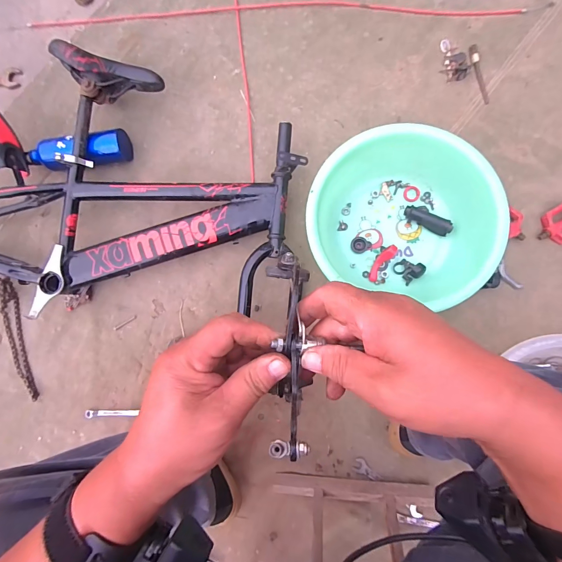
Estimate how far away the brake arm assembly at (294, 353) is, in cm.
24.6
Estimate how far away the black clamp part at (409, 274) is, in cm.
71.2
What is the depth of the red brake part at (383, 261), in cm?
71.6
